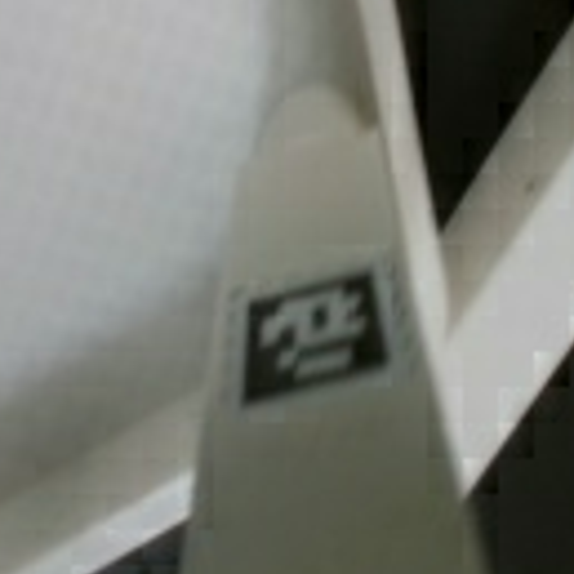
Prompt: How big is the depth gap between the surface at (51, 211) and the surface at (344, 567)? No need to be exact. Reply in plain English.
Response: About 9 cm further away.

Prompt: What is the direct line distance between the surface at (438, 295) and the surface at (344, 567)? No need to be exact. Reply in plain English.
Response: ~8 cm

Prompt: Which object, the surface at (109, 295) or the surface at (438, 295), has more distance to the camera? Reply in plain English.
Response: That would be the surface at (109, 295).

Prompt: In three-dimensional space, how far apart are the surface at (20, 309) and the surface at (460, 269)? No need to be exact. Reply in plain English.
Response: Roughly 11 cm in a straight line.

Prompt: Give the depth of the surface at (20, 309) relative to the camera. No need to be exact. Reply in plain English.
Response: The depth is 18 cm.

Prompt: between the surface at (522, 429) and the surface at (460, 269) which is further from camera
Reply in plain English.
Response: The surface at (522, 429), it's more distant.

